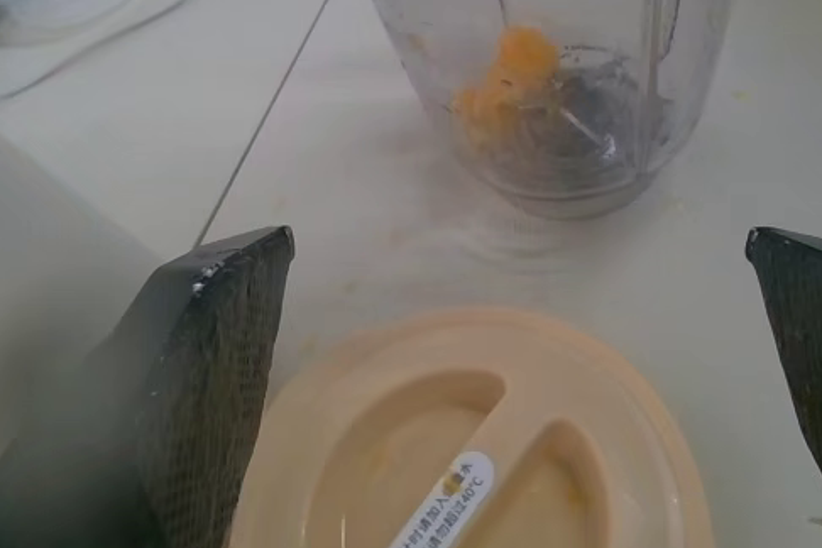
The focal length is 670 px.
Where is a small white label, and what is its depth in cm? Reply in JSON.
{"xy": [440, 547], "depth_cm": 16.1}
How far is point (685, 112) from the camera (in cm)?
23.5
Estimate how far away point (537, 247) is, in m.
0.247
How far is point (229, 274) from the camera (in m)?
0.074
